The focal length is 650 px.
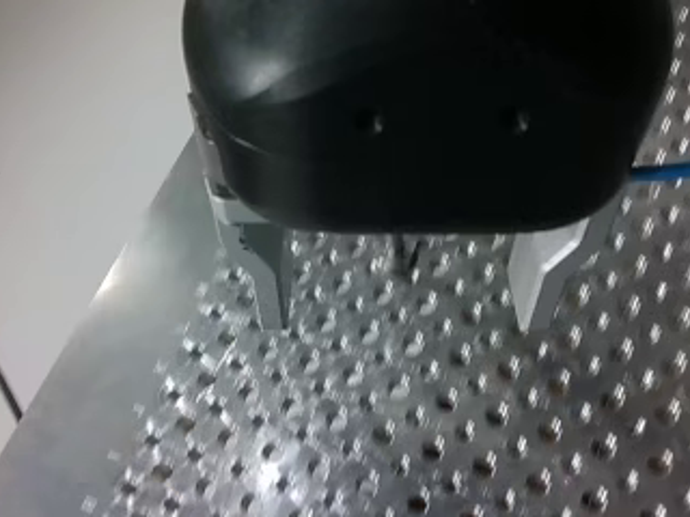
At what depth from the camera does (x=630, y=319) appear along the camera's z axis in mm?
269

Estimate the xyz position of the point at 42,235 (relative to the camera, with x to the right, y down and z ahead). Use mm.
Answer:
(-594, -44, 1302)

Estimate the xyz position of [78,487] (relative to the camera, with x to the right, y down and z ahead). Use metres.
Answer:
(-0.109, 0.094, 0.267)

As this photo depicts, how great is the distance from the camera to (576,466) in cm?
24.3

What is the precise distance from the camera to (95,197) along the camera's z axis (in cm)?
133.7

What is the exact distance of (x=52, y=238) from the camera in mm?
1292

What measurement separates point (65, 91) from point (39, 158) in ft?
0.636

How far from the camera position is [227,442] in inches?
10.56

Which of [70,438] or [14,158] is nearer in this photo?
[70,438]

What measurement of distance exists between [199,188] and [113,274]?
0.061 meters

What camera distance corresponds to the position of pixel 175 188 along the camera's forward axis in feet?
1.119

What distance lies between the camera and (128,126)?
1.435m

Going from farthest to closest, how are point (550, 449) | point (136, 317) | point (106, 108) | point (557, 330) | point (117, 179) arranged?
point (106, 108) > point (117, 179) > point (136, 317) > point (557, 330) > point (550, 449)

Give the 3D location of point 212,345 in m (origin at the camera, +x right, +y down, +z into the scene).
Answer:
(-0.059, 0.039, 0.292)

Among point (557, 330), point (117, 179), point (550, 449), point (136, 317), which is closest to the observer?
point (550, 449)

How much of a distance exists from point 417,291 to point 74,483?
16.4cm

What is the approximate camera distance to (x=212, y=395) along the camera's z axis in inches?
11.01

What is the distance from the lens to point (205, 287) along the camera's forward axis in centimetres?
30.8

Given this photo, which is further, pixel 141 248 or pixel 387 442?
pixel 141 248

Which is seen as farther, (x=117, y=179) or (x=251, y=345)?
(x=117, y=179)

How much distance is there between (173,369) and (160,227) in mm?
78

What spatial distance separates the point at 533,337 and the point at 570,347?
15 mm

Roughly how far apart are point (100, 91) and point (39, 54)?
8.76 inches
